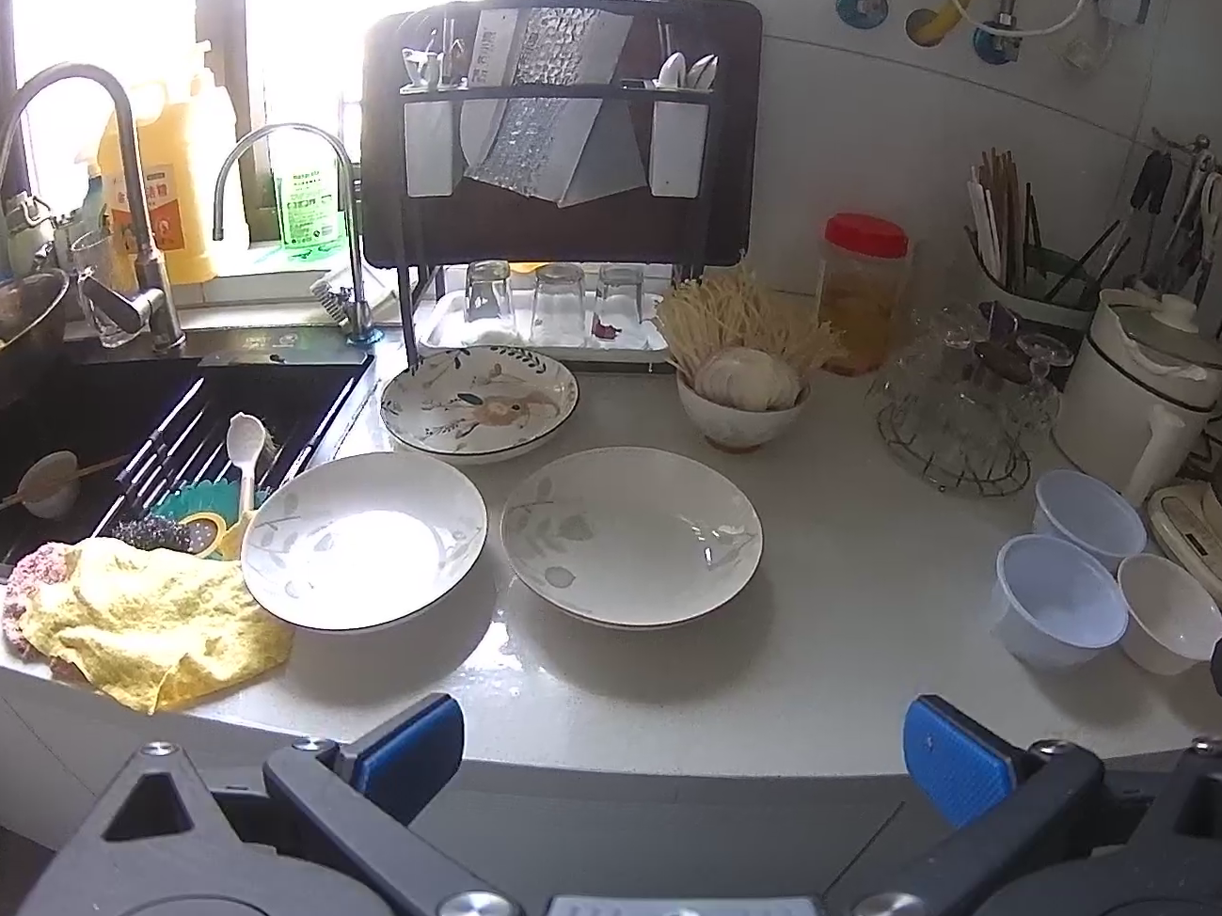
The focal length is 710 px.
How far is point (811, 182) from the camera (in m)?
0.716
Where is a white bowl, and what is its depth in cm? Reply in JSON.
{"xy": [1159, 591], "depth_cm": 52.7}
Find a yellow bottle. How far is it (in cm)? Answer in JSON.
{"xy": [187, 119], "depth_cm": 59.0}
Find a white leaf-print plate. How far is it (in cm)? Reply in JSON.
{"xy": [637, 540], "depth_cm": 52.6}
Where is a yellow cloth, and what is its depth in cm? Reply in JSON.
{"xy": [161, 629], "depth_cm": 40.3}
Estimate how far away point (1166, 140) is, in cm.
59.5
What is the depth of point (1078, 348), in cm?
68.5
